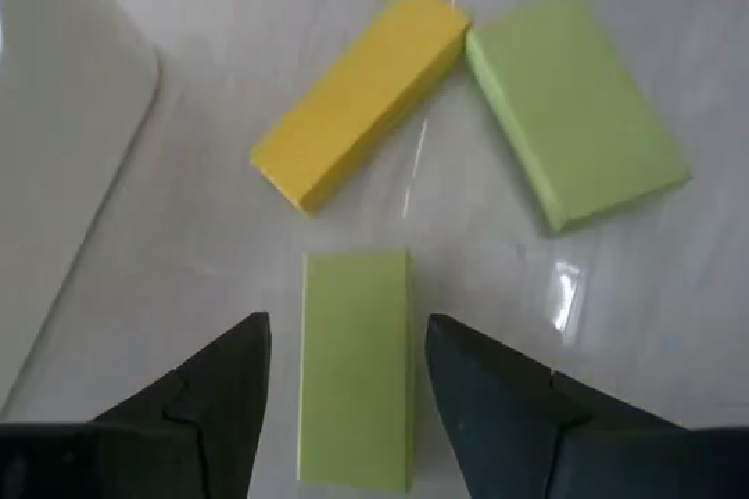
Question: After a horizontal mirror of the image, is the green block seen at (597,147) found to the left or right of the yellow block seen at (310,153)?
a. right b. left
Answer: b

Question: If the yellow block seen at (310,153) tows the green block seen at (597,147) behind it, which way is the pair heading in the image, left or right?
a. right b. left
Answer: b

